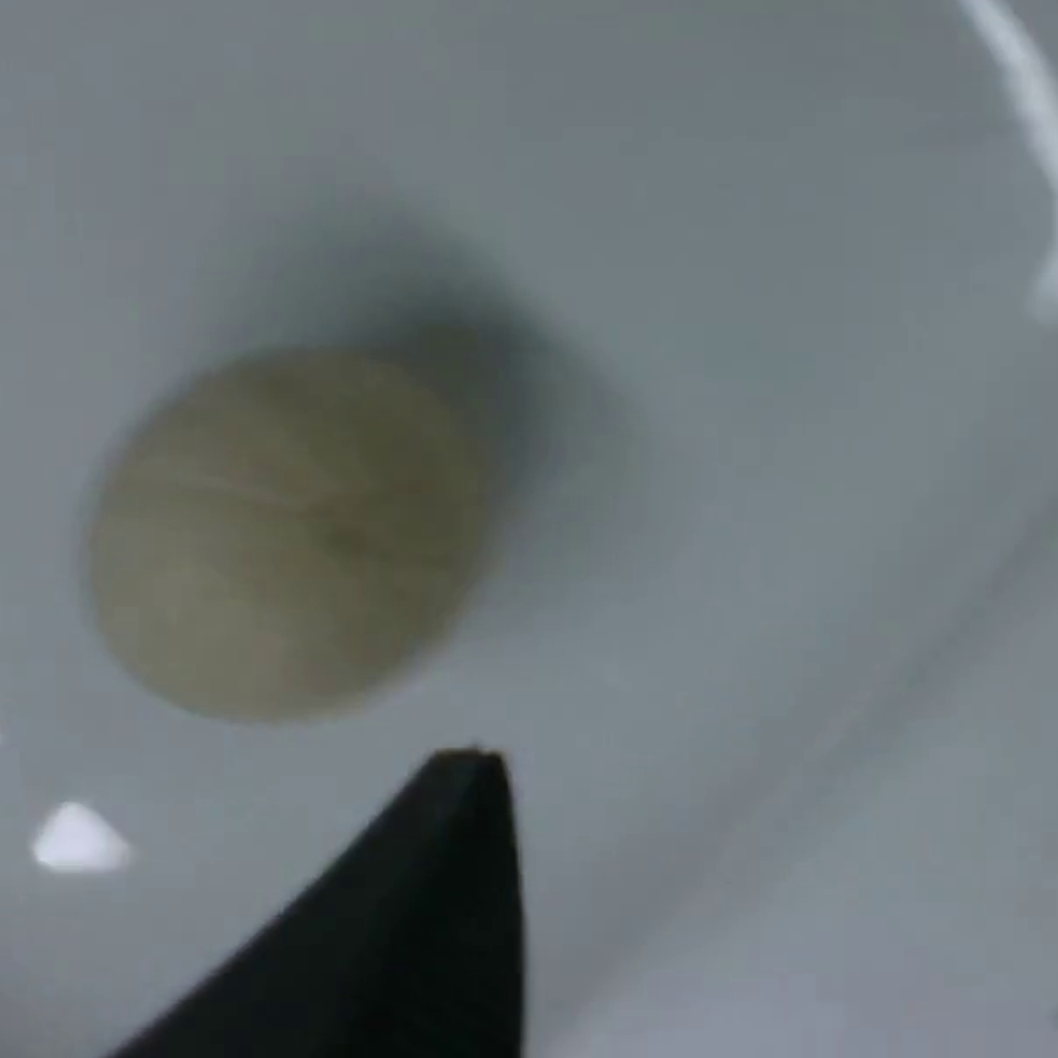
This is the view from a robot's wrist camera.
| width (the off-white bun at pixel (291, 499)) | 5.1 centimeters |
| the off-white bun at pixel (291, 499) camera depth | 20.8 centimeters |
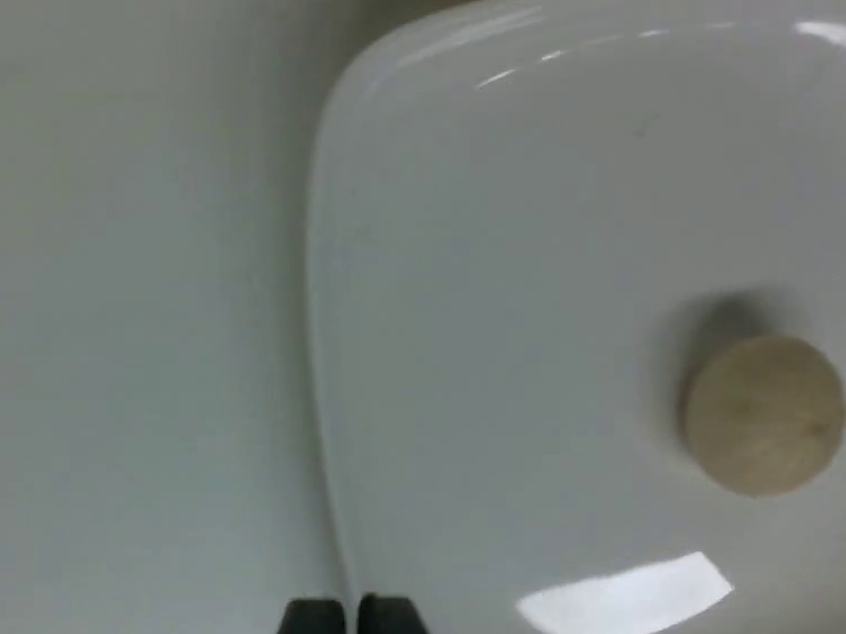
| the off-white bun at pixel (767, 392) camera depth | 31.6 centimeters |
